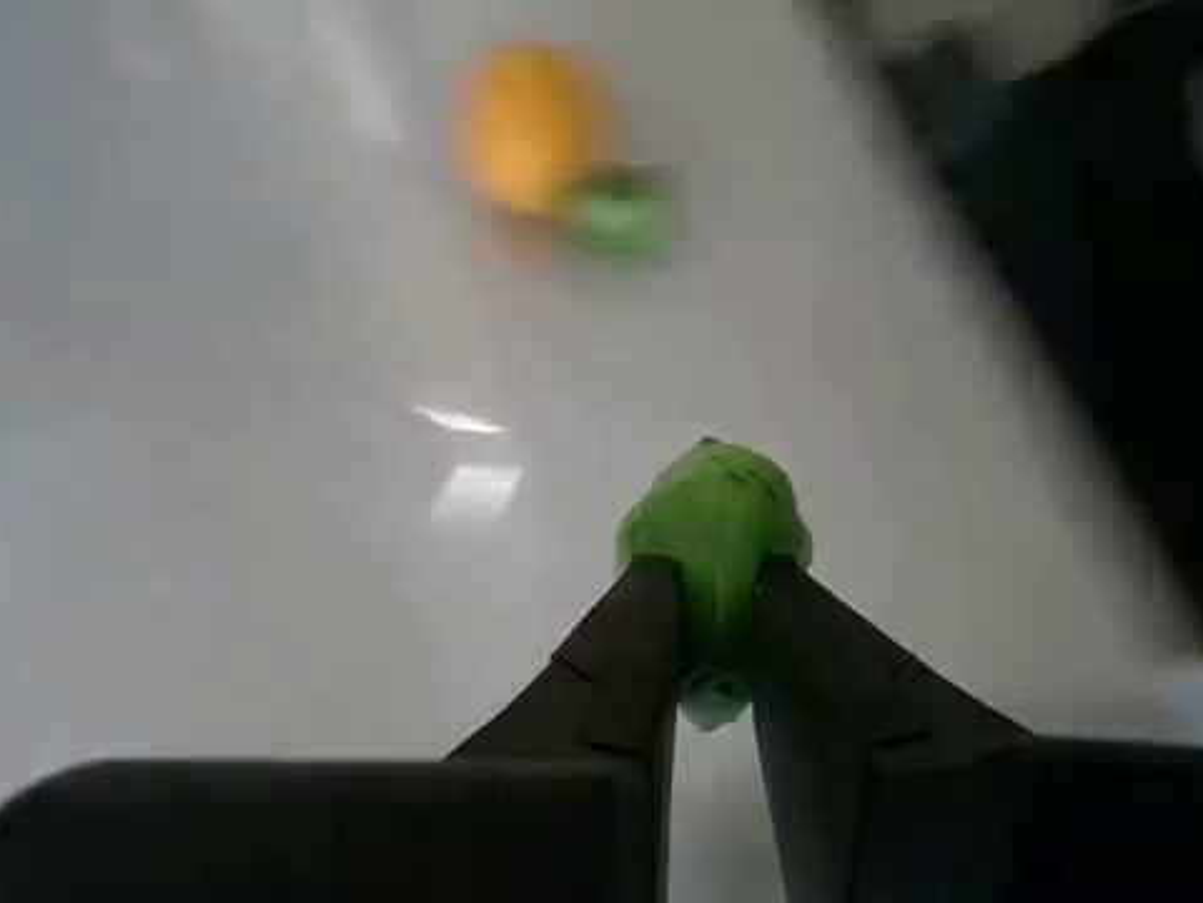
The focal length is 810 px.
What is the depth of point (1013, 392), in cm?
33.4
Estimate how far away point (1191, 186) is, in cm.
35.6
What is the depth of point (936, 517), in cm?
31.2
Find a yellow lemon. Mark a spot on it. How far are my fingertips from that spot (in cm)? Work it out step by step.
Where the fingertips would meet: at (711, 600), depth ~ 11.0 cm
Yellow lemon: at (535, 116), depth ~ 30.2 cm
Forward = object depth - fingertip depth = 30.2 - 11.0 = 19.2 cm
Right of the fingertips ~ -4.8 cm
Down from the fingertips ~ -14.7 cm
Distance = sqrt(forward**2 + right**2 + down**2) = sqrt(19.2**2 + (-4.8)**2 + (-14.7)**2) = 24.7 cm
